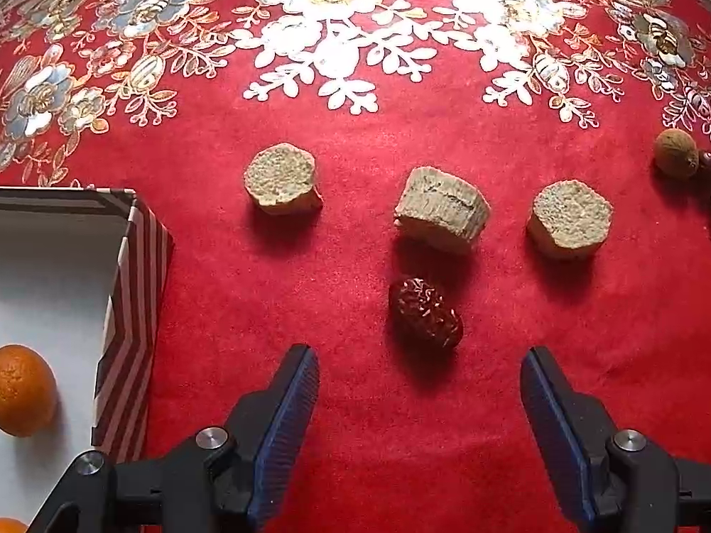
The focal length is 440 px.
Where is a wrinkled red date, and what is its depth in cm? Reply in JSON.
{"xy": [425, 311], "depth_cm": 13.6}
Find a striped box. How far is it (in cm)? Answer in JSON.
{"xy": [133, 285], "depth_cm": 11.3}
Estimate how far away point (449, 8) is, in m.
0.211
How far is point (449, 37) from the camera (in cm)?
20.1
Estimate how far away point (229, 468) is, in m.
0.072
